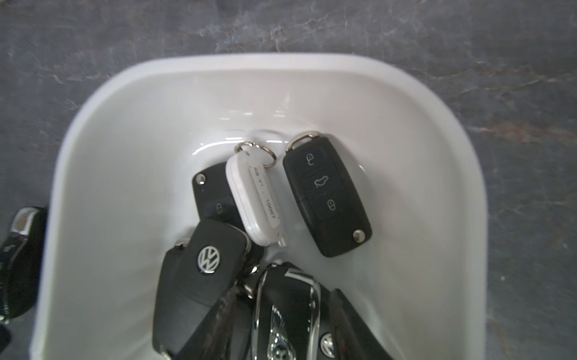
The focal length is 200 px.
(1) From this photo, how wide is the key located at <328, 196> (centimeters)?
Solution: 3.4 centimeters
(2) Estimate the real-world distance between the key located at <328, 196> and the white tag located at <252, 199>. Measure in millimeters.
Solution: 42 millimeters
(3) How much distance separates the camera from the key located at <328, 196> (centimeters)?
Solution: 11.5 centimeters
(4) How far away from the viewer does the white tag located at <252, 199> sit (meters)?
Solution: 0.110 meters
